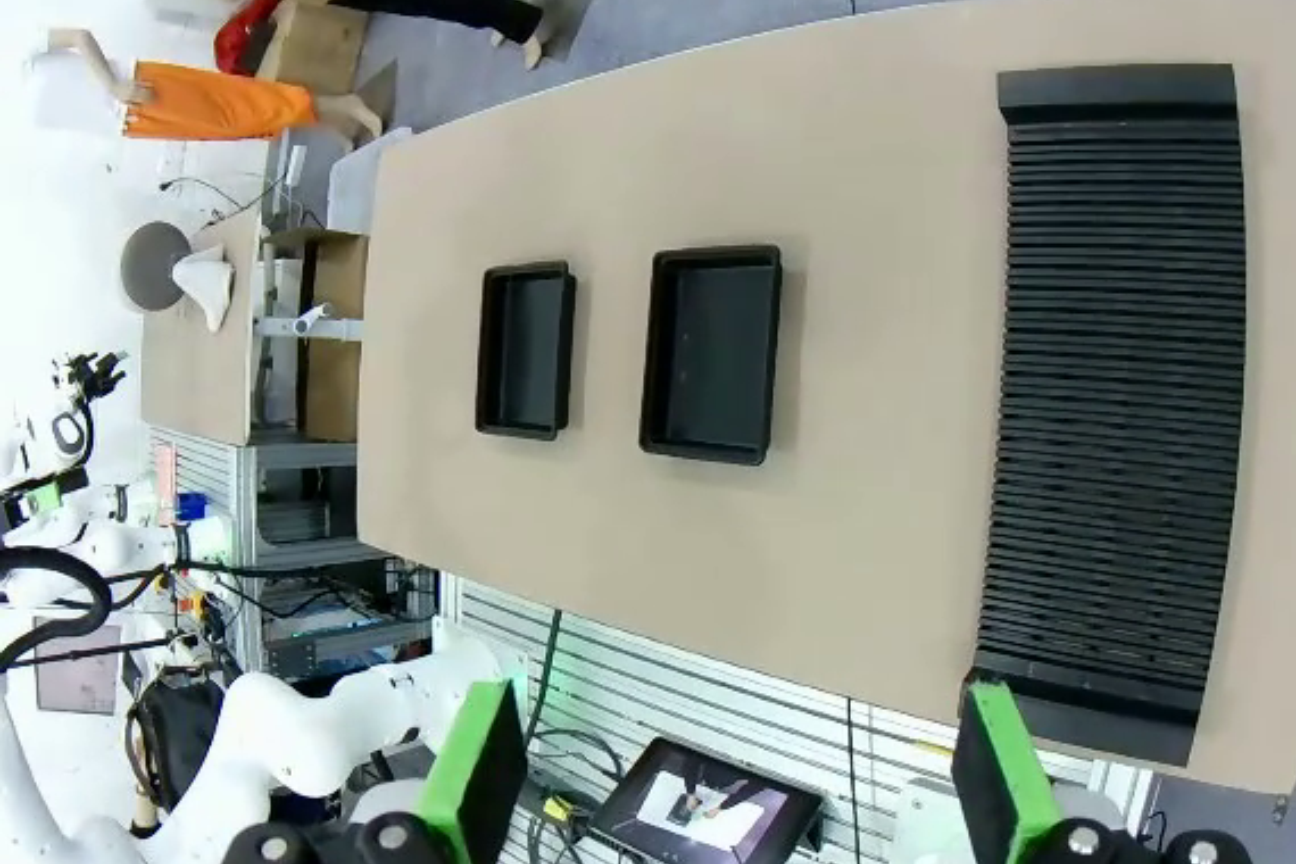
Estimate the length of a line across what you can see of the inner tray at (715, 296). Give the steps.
Real size ≈ 19.1 cm
Edge pixels: (702, 461), (719, 248)
Size in the image = √((719 − 702)² + (461 − 248)²) = 214 px
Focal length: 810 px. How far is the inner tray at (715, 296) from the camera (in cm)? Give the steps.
Depth = focal length × real size / size in the image = 810 × 19.1 / 214 = 72.3 cm
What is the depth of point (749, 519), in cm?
73.4
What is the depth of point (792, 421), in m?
0.70
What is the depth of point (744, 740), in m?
0.92
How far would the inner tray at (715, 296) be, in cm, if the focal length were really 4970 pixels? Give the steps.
Depth = focal length × real size / size in the image = 4970 × 19.1 / 214 = 443.6 cm
